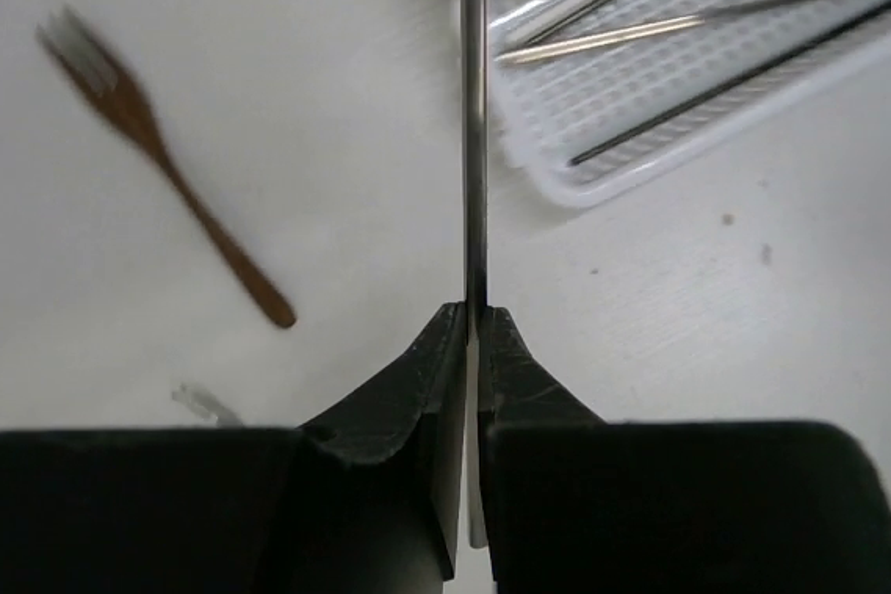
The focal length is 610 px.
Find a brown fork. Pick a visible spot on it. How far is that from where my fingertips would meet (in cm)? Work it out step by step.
Where the fingertips would meet: pixel (472, 318), depth ≈ 14.9 cm
Brown fork: pixel (133, 113), depth ≈ 27.3 cm
Ahead = object depth − fingertip depth = 27.3 − 14.9 = 12.4 cm
Right of the fingertips ≈ -15.7 cm
Down from the fingertips ≈ -7.8 cm
Distance = √(ahead² + right² + down²) = √(12.4² + (-15.7)² + (-7.8)²) = 21.5 cm
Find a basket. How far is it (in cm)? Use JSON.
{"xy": [562, 188], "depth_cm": 25.3}
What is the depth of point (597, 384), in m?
0.311
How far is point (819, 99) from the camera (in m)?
0.296
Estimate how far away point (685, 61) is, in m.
0.285
